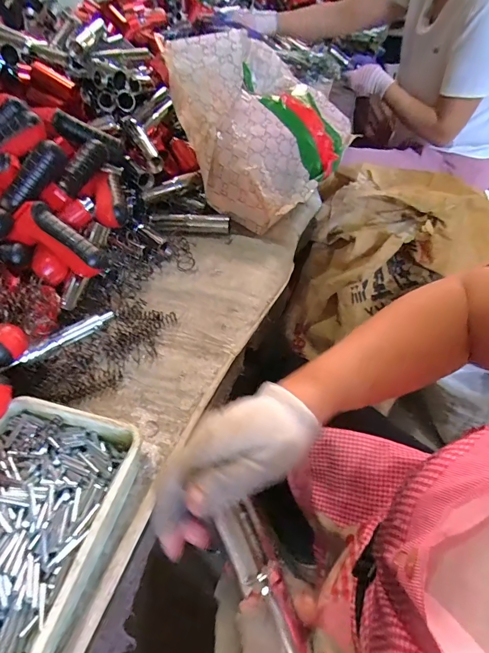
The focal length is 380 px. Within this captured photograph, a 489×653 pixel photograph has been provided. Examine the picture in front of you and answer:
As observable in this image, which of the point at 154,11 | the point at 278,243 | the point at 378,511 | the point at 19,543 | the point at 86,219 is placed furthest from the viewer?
the point at 154,11

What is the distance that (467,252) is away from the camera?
694mm

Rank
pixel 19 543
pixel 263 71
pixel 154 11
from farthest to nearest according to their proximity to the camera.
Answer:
pixel 154 11 → pixel 263 71 → pixel 19 543

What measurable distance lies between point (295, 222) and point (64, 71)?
43.6cm

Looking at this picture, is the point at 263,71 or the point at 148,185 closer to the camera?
the point at 148,185

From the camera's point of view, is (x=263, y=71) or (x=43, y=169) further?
(x=263, y=71)

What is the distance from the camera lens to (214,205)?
23.28 inches

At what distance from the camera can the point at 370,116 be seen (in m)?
1.433

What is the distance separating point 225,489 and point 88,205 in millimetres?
438

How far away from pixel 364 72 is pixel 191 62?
30.94 inches

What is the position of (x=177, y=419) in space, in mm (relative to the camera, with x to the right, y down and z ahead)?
(-67, 92, 380)

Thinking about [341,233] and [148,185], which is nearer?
[148,185]

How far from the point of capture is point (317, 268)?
28.06 inches

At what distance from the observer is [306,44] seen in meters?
1.408

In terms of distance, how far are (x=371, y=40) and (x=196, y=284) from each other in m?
1.857

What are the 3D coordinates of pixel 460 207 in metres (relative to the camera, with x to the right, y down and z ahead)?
(0.363, -0.200, 0.643)

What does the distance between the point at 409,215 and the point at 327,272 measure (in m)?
0.171

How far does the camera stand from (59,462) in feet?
1.067

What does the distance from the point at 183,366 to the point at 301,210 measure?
1.217ft

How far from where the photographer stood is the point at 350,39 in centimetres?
155.0

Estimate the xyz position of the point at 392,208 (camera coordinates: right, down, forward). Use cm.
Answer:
(26.5, -21.1, 68.6)

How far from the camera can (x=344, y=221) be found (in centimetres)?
72.4

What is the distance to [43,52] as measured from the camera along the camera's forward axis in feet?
1.979
